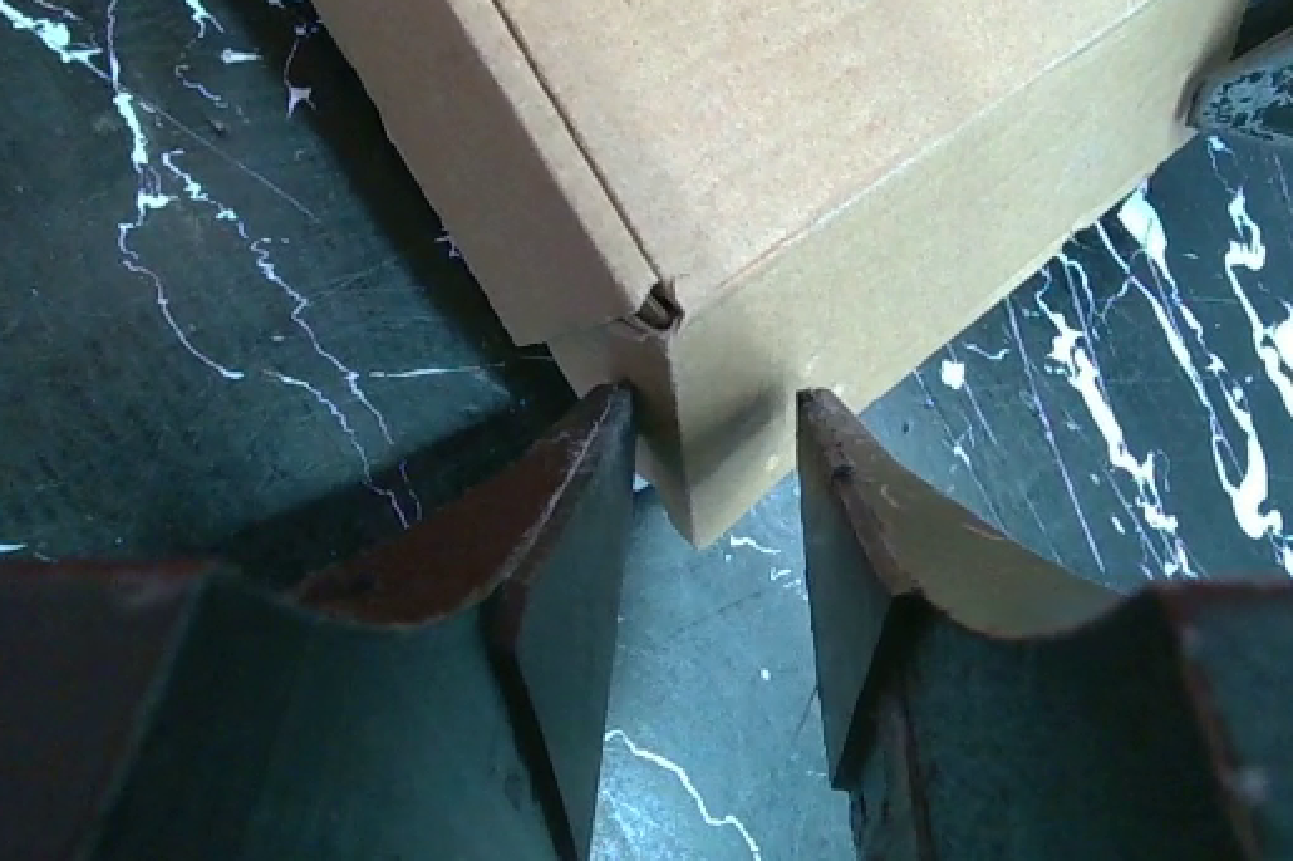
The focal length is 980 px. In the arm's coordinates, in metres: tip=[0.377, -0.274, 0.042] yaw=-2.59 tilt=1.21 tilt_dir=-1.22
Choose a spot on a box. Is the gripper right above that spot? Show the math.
Box: at (761, 3)
Where the gripper would land: (711, 414)
Gap right in the picture ≈ -0.005 m (measured in the arm's xy plane; from this camera angle, the point appears right of the landing spot)
Gap up in the picture ≈ 0.056 m
Picture right, in the arm's axes = (cos(yaw), sin(yaw)) = (cos(-2.59), sin(-2.59)) = (-0.852, -0.524)
Picture up, in the arm's axes = (-sin(yaw), cos(yaw)) = (0.524, -0.852)
Move = gap right × picture right + gap up × picture up = -0.005 × (-0.852, -0.524) + 0.056 × (0.524, -0.852) = (0.034, -0.045) m
Target = tip + move = (0.377, -0.274) + (0.034, -0.045) = (0.411, -0.319) m
Length of the move = √(0.034² + (-0.045)²) = 0.056 m
Lined up (within 0.02 m)? 0.056 ≥ 0.02, so no
